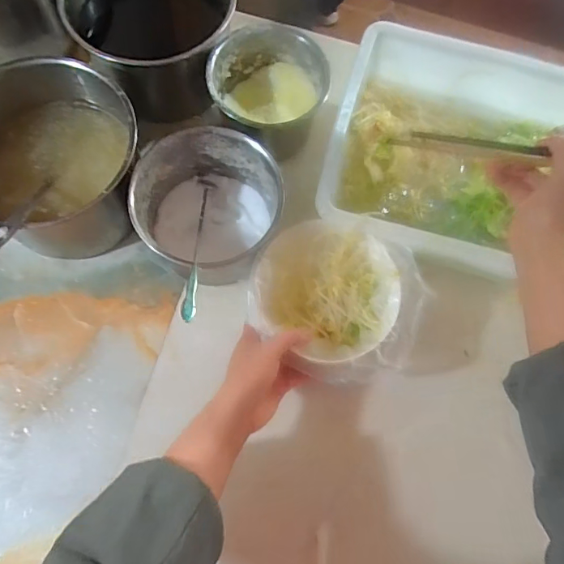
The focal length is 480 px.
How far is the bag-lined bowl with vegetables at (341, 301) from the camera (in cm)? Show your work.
Edges: (247, 293), (430, 293)
Actual size ≈ 19.6 cm
Size in the image = 430 - 247 = 183 px
Distance = focal length × actual size / size in the image = 480 × 19.6 / 183 = 51.4 cm
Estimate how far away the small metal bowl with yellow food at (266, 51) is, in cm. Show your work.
Edges: (214, 49), (310, 131)
Actual size ≈ 16.0 cm
Size in the image = √((310 - 214)² + (131 - 49)²) = 126 px
Distance = focal length × actual size / size in the image = 480 × 16.0 / 126 = 61.0 cm
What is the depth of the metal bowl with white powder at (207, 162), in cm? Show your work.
Edges: (205, 125), (205, 285)
Actual size ≈ 18.4 cm
Size in the image = 285 - 125 = 160 px
Distance = focal length × actual size / size in the image = 480 × 18.4 / 160 = 55.2 cm
